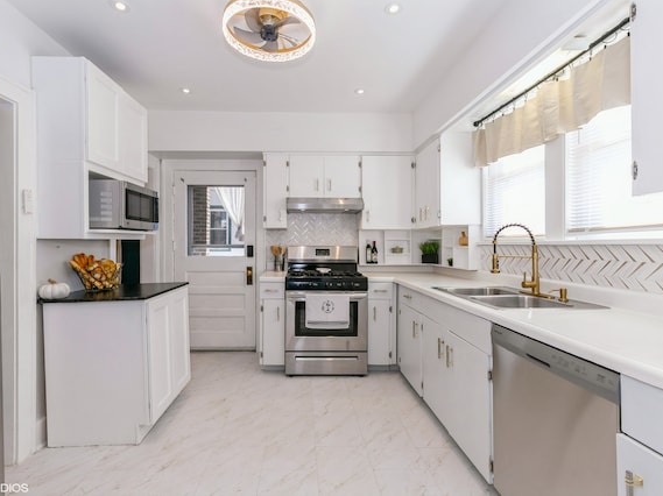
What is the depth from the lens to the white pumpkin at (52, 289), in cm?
214.3
